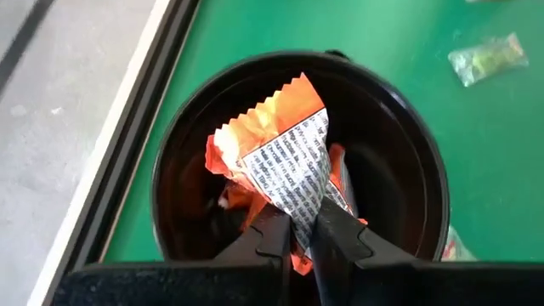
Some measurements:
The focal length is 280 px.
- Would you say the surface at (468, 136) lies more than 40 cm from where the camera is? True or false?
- false
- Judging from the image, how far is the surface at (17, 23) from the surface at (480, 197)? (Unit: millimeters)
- 1760 mm
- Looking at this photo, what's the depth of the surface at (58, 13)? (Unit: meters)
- 1.228 m
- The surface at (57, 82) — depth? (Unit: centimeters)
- 114.9 cm
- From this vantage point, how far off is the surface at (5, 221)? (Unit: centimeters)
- 101.5 cm
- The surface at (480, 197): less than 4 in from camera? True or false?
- false
